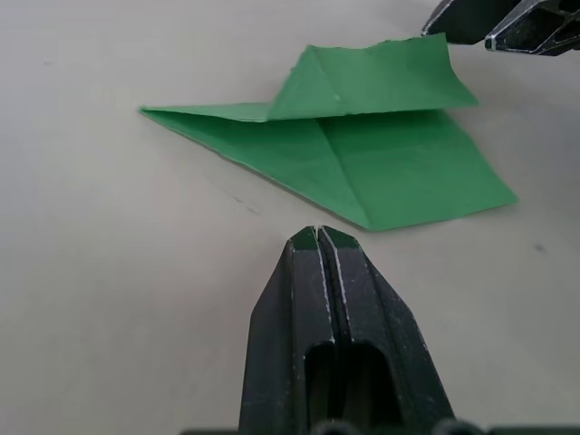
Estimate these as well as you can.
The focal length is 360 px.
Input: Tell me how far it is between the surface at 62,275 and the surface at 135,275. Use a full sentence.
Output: Measured point to point, the surface at 62,275 and the surface at 135,275 are 2.1 cm apart.
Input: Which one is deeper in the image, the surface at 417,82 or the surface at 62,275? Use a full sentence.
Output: Ranking the surface at 62,275 and the surface at 417,82 by depth, the farther comes out as the surface at 417,82.
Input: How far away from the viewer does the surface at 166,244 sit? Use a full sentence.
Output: From where the picture was taken, the surface at 166,244 is about 11.8 cm away.
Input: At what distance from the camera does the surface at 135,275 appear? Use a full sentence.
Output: Along the camera's viewing axis, the surface at 135,275 is 11.1 cm out.
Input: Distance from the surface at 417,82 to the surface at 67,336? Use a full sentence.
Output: The segment joining the surface at 67,336 and the surface at 417,82 has a length of 16.8 cm.
